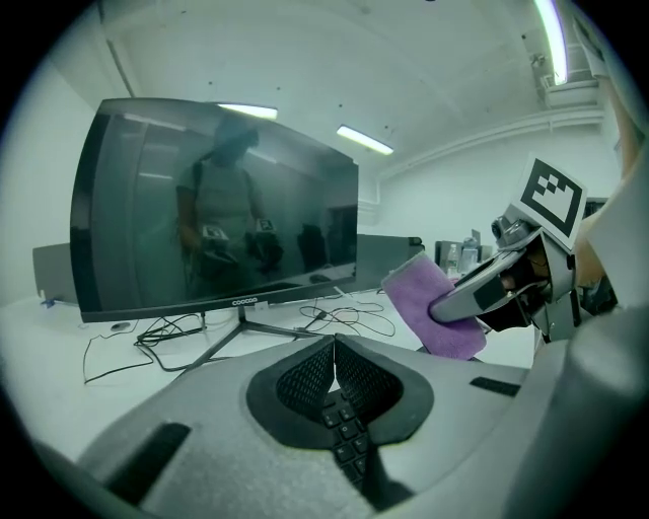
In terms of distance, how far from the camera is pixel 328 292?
1.866 feet

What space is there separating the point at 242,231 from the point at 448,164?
3680 mm

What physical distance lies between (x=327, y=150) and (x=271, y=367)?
421 millimetres

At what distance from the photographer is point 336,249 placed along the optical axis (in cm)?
39.0

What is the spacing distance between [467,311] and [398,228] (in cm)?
368.4

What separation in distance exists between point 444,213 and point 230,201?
3.402 metres

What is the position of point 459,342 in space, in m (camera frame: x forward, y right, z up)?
(0.117, 0.134, -0.085)

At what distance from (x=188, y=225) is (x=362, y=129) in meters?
3.561

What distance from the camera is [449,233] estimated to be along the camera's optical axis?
245.7 centimetres

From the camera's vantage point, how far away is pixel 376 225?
3.897 metres

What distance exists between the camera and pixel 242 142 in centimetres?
21.0

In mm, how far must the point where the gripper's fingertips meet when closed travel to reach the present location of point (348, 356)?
24

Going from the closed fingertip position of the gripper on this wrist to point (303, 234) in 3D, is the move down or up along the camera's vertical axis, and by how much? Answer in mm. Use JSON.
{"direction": "up", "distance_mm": 106}

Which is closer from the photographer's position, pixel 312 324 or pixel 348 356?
pixel 348 356

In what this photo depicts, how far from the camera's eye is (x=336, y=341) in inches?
4.00

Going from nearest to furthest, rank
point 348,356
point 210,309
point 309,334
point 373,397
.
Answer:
point 373,397 < point 348,356 < point 210,309 < point 309,334

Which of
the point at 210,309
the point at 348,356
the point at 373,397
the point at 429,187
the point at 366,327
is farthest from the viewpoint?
the point at 429,187

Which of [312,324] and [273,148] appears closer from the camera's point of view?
[273,148]

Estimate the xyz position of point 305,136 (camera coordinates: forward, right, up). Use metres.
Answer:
(0.289, -0.054, 0.278)

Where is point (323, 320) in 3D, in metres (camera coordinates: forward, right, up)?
(0.400, -0.015, -0.168)

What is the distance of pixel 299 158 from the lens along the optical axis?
289 millimetres

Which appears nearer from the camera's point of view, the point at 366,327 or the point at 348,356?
the point at 348,356

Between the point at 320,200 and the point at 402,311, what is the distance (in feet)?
0.940

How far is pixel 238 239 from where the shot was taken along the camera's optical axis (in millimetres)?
236

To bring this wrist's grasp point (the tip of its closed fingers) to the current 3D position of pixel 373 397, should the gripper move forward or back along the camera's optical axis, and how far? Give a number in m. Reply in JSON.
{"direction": "back", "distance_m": 0.050}

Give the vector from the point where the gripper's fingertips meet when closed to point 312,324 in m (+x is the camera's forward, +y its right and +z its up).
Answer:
(0.264, -0.051, -0.115)

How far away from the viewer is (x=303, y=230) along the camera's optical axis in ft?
1.049
